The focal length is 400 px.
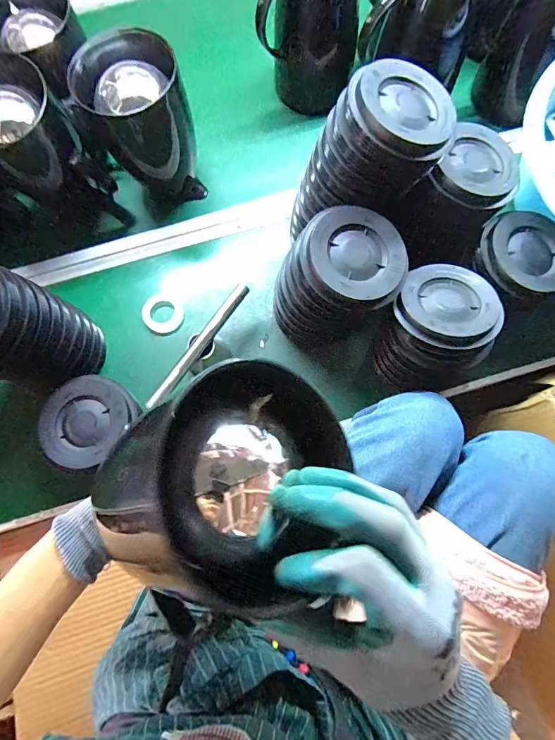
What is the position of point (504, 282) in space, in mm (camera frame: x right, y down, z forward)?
(278, -106, 487)

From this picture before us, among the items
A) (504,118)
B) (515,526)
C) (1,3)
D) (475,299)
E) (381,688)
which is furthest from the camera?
(504,118)

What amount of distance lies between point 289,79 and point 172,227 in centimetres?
30.1

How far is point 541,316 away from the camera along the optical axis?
505mm

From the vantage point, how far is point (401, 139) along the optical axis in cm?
41.0

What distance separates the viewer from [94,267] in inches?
24.29

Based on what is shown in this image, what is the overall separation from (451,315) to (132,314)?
43.0 cm

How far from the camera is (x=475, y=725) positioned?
0.224 meters

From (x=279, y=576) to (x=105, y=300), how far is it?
497mm

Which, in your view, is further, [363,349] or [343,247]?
[363,349]

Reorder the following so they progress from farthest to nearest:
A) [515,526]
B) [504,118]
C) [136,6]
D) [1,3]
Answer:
[136,6]
[504,118]
[1,3]
[515,526]

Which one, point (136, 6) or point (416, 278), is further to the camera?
point (136, 6)

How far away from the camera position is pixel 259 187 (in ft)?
2.137

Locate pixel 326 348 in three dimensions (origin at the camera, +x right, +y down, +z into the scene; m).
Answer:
(0.068, -0.030, 0.553)

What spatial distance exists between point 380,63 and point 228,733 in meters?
0.605

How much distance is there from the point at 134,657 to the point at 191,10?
1.031 meters

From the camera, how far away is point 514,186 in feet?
1.555

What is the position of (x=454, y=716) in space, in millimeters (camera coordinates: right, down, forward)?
(97, 190, 219)

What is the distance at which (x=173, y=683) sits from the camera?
0.351 m

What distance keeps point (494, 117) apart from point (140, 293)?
2.093 feet

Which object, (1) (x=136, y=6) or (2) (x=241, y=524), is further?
(1) (x=136, y=6)

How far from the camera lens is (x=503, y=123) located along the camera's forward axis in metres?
0.649

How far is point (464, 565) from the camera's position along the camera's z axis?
14.80 inches
